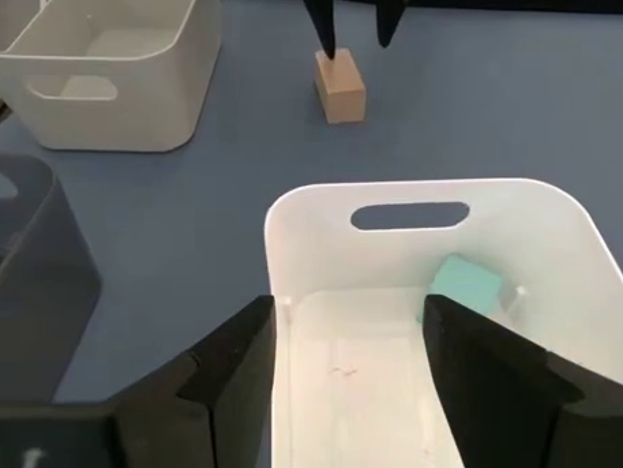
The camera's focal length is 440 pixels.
Q1. The white bin near (93, 64) is how far from the camera, in metres?
A1. The range from the camera to the white bin near (93, 64) is 0.26 m.

Q2. Distance of the point at (265, 75) from the lens, in metres?
A2. The camera sees the point at (265, 75) at a depth of 0.39 m.

Q3. How much more depth does the point at (177, 88) have than the point at (271, 239), in metres?
A3. The depth offset of the point at (177, 88) relative to the point at (271, 239) is 0.11 m.

Q4. How far does the point at (265, 75) sit from the white bin near (93, 64), in metres?
A4. The distance separating the white bin near (93, 64) and the point at (265, 75) is roughly 0.16 m.

Q5. Is it the point at (487, 25) or the point at (367, 294) that's farther from the camera?
A5. Out of the point at (487, 25) and the point at (367, 294), the one further from the camera is the point at (487, 25).

Q6. Tell me the distance between the point at (367, 294) and the point at (177, 88). I need it in metres.
A6. A string stretched from the point at (367, 294) to the point at (177, 88) would measure 0.19 m.

Q7. How much is the distance from the point at (231, 397) to the point at (600, 284), in metres?
A7. Straight-line distance, the point at (231, 397) to the point at (600, 284): 0.17 m.

